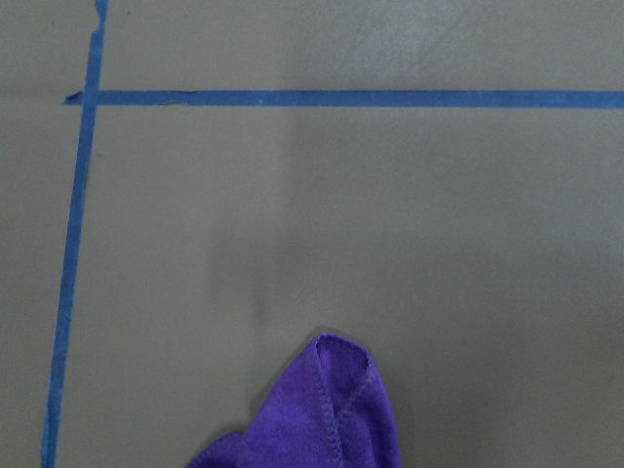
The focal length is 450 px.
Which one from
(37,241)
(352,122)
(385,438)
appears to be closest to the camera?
(385,438)

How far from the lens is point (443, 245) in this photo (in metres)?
0.254

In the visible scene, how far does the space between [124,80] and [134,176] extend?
6.4cm

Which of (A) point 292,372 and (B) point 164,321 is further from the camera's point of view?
(B) point 164,321

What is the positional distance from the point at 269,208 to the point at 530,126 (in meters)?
0.156

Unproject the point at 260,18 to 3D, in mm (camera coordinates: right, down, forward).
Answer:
(-33, -134, 282)

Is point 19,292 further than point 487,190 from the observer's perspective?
Yes

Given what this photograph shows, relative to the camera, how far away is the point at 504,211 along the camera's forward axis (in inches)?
9.88

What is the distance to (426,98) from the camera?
0.263 metres

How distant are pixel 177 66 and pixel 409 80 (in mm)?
145

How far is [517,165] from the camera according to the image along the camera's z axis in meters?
0.252

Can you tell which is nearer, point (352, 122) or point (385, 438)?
point (385, 438)

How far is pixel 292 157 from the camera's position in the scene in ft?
0.888

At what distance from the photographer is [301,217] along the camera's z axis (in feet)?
0.874

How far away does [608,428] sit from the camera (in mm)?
234

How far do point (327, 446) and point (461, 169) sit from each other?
0.549 ft

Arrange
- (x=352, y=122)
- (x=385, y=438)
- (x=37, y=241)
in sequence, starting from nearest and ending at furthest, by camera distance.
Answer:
(x=385, y=438) < (x=352, y=122) < (x=37, y=241)

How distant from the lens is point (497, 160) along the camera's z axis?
25.4 centimetres

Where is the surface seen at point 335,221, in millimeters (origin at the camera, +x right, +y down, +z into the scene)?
(13, -6, 263)

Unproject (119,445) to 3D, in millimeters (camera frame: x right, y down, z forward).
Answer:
(-116, 127, 269)

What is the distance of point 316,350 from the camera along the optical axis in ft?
0.802

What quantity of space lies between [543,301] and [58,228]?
0.961 feet

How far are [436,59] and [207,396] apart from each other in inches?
9.40
